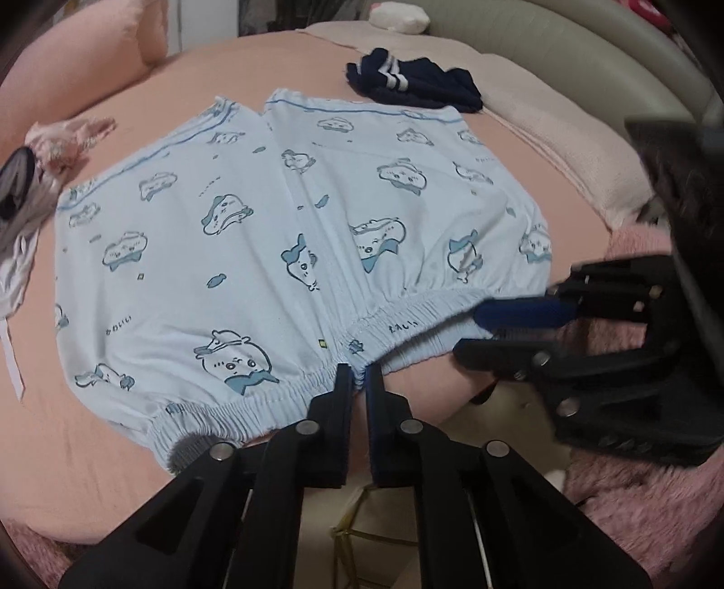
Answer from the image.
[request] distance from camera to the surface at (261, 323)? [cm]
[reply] 13.7
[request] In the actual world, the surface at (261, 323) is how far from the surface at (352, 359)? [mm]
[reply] 50
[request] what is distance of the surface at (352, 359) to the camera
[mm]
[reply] 131
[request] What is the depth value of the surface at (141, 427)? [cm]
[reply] 9.5
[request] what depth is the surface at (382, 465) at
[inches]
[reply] 2.7
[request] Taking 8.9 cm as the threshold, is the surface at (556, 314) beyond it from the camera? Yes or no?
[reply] Yes
